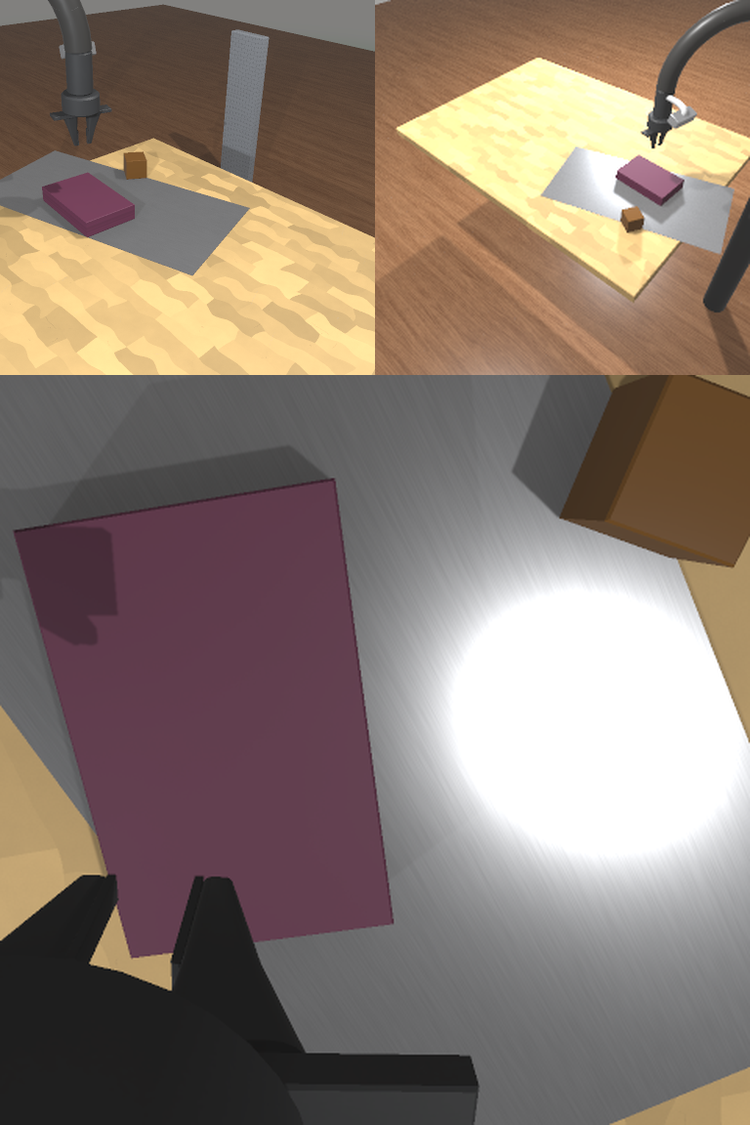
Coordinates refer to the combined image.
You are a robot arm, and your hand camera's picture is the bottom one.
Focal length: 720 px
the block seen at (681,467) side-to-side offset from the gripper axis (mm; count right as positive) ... +139
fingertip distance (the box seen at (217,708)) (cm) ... 10.3
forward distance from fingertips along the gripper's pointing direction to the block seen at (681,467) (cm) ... 9.2
